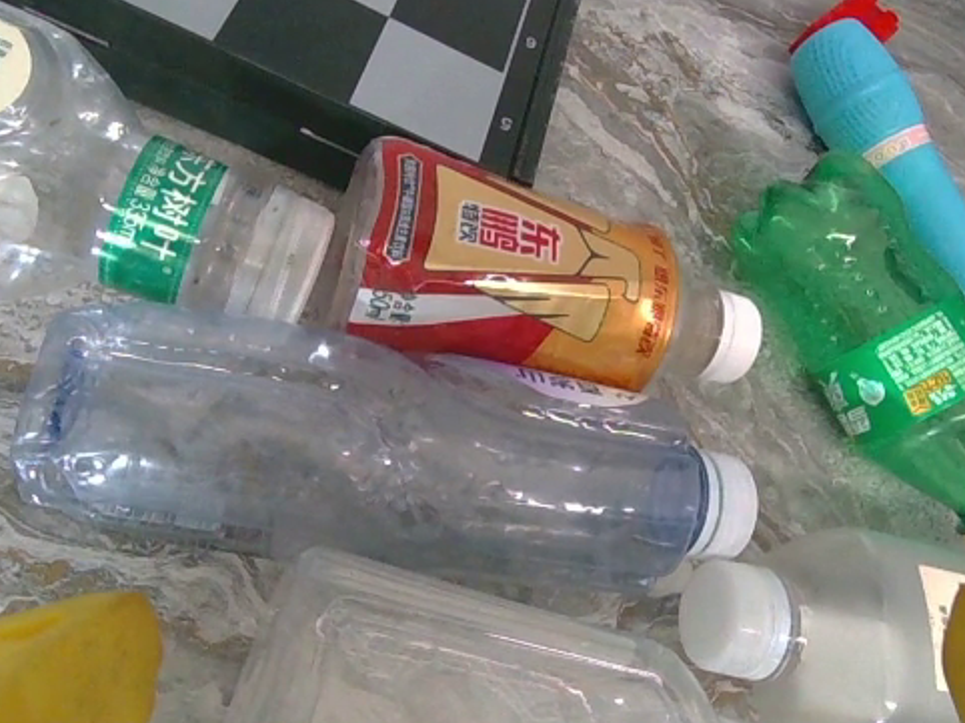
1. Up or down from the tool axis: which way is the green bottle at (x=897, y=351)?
down
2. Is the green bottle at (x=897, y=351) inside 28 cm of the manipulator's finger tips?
yep
